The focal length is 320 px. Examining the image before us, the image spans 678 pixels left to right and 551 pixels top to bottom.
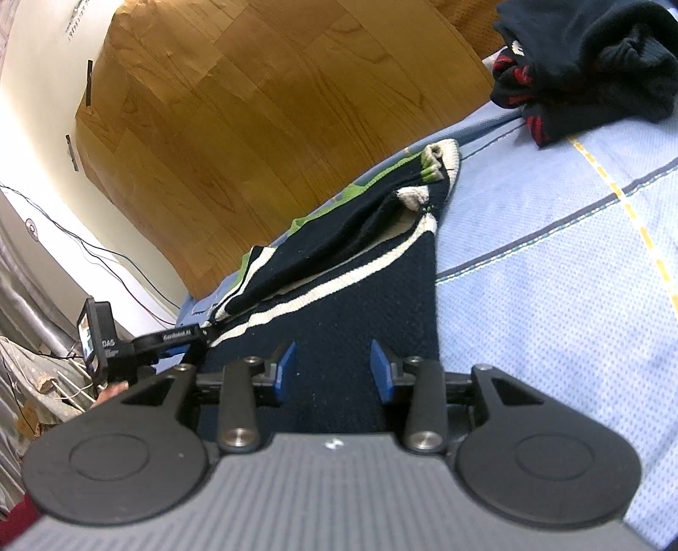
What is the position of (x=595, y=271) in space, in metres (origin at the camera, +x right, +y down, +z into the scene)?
(0.114, -0.005, 0.109)

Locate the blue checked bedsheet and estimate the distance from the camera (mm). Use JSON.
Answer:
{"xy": [571, 276], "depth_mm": 118}

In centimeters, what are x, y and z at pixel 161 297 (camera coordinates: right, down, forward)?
(-49.6, 3.8, 77.1)

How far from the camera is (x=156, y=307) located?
0.77 meters

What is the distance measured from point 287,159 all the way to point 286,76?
13.0 cm

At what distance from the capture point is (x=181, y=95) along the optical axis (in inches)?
16.91

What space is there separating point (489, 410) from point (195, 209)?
608 mm

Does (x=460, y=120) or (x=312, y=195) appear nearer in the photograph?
(x=460, y=120)

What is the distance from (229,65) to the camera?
0.39 metres

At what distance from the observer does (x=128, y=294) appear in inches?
29.64

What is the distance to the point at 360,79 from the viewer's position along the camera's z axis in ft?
1.18

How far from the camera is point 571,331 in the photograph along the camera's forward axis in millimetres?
101

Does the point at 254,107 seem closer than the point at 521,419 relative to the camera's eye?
No

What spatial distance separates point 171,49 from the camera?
381 mm

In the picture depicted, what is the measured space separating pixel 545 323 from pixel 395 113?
1.158 ft

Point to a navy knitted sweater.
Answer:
(364, 297)

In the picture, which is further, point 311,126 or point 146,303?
point 146,303

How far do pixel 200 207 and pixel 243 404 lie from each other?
561 millimetres

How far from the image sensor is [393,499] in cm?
4.4
